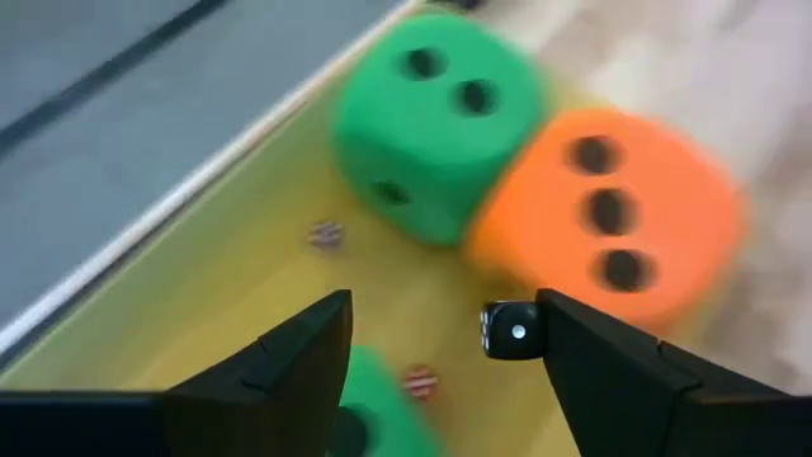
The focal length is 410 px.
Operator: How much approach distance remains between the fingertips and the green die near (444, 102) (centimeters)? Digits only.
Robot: 8.2
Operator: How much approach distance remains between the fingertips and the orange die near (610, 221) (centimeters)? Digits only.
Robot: 4.5
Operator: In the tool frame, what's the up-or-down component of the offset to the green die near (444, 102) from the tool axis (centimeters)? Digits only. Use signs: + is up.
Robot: 4.8
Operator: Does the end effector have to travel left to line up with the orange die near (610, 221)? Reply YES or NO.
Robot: NO.
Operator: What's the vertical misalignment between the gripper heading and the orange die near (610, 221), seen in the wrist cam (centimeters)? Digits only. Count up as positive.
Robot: 0.8
